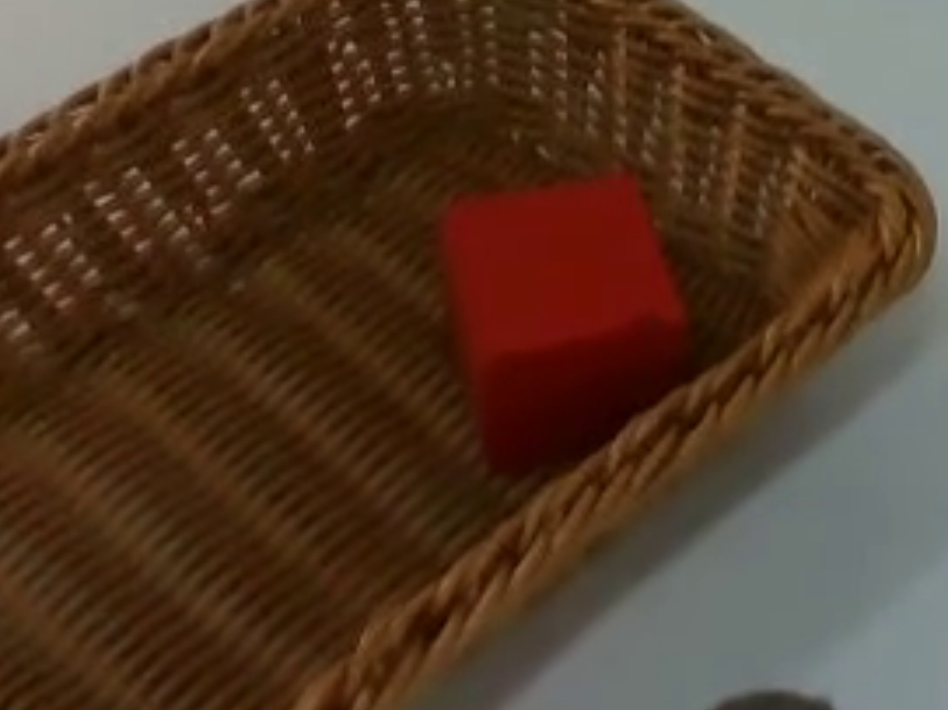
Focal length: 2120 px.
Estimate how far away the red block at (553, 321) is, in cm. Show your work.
Actual size ~ 5.3 cm
Opposite edges: (458, 341), (678, 297)
Size in the image = sqrt((678 - 458)**2 + (341 - 297)**2) = 224 px
Depth = focal length * actual size / size in the image = 2120 * 5.3 / 224 = 50.2 cm
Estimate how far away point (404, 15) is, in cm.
60.8
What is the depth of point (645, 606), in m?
0.52
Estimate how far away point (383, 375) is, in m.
0.56
